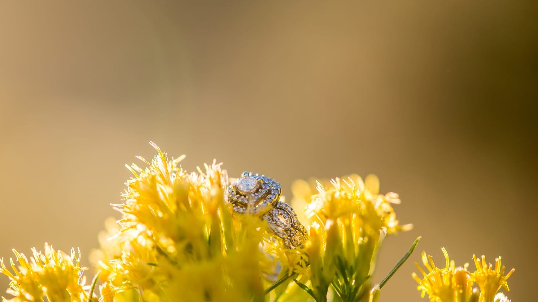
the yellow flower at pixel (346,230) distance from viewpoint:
4.1 inches
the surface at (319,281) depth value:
3.9 inches
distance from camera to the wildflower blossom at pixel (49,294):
3.8 inches
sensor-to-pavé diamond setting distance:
3.9 inches
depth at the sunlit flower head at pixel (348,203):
4.1 inches
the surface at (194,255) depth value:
3.5 inches
